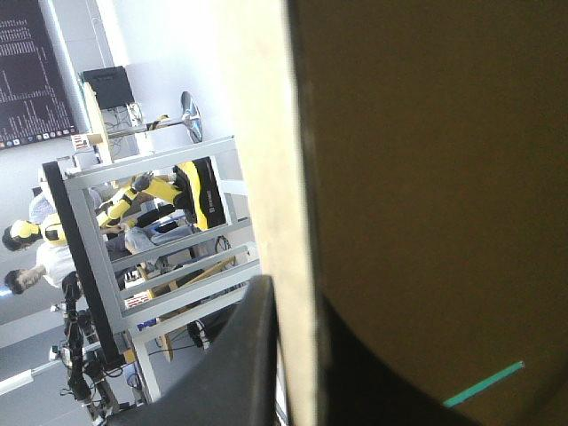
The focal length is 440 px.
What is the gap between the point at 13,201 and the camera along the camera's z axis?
165.31 inches

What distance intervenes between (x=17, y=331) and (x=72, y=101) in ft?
7.411

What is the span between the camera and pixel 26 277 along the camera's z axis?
10.519 ft

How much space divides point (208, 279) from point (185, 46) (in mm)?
1763

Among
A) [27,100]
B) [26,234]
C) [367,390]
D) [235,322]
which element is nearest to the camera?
[367,390]

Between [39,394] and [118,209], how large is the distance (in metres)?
1.720

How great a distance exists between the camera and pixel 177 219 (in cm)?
343.5

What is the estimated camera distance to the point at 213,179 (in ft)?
9.639

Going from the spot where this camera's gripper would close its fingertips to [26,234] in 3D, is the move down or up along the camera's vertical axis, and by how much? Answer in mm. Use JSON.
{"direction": "down", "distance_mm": 264}

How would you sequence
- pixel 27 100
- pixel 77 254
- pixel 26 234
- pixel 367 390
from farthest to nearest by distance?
pixel 27 100, pixel 26 234, pixel 77 254, pixel 367 390

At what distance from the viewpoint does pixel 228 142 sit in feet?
5.953

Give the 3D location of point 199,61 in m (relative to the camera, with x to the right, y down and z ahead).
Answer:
(-0.507, -0.805, 2.739)

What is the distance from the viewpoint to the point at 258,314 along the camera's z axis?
9.3 cm

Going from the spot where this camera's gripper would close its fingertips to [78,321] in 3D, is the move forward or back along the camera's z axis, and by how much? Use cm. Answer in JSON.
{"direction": "forward", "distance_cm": 173.1}

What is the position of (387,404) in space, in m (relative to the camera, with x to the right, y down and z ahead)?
(0.015, 0.030, 0.062)

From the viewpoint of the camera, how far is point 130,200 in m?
2.914

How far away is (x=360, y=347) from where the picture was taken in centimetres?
8.0

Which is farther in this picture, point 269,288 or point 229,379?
point 269,288

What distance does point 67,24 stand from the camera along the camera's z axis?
4.286m

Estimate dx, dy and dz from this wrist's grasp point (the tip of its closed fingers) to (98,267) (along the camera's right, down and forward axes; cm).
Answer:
(-60.8, 22.3, 134.7)

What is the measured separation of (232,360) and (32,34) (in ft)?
16.400

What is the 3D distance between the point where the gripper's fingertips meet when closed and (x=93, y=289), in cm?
150.7

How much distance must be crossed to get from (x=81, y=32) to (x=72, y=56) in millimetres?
256

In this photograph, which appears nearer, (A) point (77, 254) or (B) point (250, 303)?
(B) point (250, 303)

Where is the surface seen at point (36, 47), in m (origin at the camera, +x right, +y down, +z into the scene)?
(-2.335, -1.375, 4.248)

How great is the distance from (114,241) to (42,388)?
1.358 m
